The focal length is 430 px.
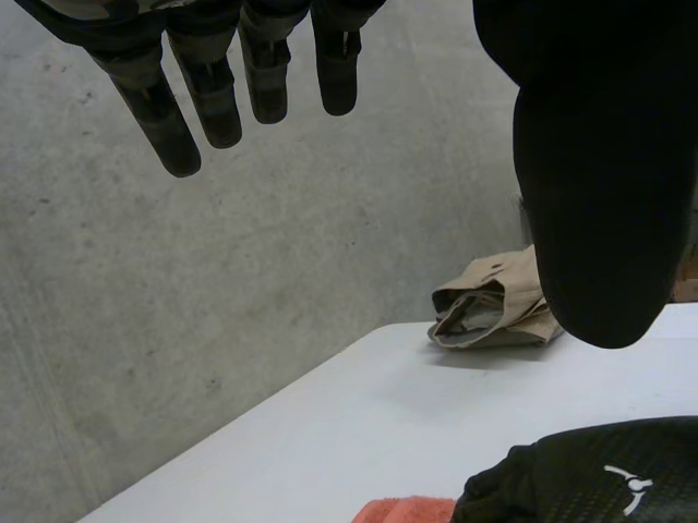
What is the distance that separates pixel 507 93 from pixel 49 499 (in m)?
1.914

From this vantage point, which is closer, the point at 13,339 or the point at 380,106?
the point at 13,339

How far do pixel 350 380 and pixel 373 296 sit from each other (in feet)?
1.062

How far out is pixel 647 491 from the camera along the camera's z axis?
0.566 ft

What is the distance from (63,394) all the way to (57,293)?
0.139 meters

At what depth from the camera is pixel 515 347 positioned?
65.4 centimetres

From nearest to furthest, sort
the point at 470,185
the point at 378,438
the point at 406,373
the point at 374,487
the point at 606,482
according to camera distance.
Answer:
the point at 606,482 < the point at 374,487 < the point at 378,438 < the point at 406,373 < the point at 470,185

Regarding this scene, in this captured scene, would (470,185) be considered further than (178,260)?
Yes

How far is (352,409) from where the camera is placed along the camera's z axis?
626mm

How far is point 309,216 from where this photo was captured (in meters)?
0.929

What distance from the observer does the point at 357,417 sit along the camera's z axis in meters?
0.594

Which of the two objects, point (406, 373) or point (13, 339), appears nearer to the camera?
point (13, 339)

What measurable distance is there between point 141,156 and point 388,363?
1.787 feet

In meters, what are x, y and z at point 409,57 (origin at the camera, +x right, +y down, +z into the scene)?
(0.180, -0.633, 1.293)

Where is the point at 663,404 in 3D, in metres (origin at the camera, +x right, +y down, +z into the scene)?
(0.305, 0.136, 0.413)

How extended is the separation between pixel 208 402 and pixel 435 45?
130.0 cm

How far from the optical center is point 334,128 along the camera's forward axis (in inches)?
40.24

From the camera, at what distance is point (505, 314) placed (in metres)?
0.556

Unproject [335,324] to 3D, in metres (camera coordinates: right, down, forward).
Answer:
(-0.032, 0.129, 0.940)

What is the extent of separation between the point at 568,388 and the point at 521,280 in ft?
0.467

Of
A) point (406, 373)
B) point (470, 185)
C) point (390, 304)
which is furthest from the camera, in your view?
point (470, 185)

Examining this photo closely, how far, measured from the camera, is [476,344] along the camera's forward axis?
2.209ft

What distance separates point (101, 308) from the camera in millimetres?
624
